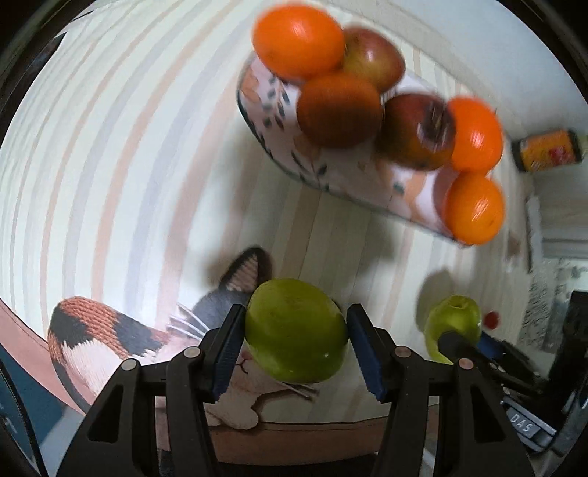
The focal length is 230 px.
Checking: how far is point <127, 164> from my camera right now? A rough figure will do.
I'd say 14 centimeters.
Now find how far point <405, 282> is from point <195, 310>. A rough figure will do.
Approximately 20 centimeters.
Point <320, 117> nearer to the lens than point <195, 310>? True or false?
True
